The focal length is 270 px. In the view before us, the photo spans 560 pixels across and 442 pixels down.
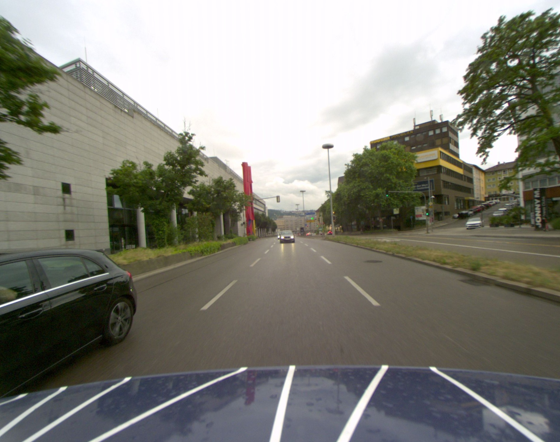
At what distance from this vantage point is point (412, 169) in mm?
53914

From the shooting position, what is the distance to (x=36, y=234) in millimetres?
16200

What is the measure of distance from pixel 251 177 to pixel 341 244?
40.8 m

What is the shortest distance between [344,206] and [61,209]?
6270cm

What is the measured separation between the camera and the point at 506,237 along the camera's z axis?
815 inches

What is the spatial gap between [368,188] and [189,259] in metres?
45.9

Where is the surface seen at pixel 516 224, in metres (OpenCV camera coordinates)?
(27.33, 0.40, 30.11)

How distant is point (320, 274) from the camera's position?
30.0ft

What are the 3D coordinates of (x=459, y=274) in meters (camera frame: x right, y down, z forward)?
(5.26, 1.54, 7.66)

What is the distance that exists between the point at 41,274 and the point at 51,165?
1876cm

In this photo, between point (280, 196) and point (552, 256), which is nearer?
point (552, 256)

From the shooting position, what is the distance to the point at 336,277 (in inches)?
334

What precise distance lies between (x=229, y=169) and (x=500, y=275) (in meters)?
71.0

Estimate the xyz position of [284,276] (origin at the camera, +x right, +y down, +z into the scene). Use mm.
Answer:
(204, 1893, 9279)

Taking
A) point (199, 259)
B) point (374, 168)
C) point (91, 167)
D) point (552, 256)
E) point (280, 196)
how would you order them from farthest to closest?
point (374, 168) → point (280, 196) → point (91, 167) → point (199, 259) → point (552, 256)

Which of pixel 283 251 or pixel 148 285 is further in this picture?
pixel 283 251

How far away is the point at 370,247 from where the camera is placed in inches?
673

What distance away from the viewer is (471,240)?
64.5 feet

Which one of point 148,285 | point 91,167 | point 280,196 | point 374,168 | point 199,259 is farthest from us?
point 374,168

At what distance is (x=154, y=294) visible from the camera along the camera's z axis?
24.7ft

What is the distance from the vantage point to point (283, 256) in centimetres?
1598

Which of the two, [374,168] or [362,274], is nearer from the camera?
[362,274]

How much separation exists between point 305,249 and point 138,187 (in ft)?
38.9
